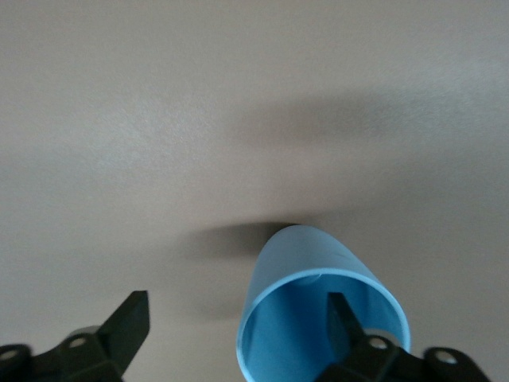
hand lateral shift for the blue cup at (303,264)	right 3.2 centimeters
